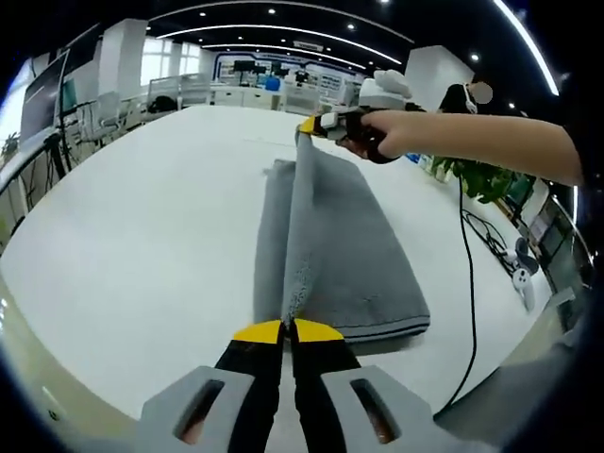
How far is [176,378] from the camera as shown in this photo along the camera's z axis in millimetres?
100

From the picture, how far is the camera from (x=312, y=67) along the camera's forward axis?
4652 mm

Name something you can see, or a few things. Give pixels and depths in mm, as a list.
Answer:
- white counter (132,236): 184 mm

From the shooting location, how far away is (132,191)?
0.795 feet

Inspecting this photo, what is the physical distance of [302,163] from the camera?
0.821 ft

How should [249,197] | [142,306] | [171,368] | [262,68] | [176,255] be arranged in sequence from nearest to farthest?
[171,368] → [142,306] → [176,255] → [249,197] → [262,68]

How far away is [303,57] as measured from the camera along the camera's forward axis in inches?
175.24

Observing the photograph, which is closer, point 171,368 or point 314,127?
point 171,368

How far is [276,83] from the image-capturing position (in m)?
2.703

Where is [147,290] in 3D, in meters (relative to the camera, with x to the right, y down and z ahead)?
(-0.143, 0.058, 0.146)

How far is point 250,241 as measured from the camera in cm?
22.6

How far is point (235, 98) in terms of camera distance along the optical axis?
220.4 cm

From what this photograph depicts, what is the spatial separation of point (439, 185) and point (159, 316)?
89.1 centimetres

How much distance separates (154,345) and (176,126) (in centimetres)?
66.4

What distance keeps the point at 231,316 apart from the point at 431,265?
0.291 m

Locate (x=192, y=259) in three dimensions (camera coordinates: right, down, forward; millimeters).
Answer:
(-110, 31, 188)

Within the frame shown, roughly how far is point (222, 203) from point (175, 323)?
176 millimetres

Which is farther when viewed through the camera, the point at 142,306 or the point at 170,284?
the point at 170,284
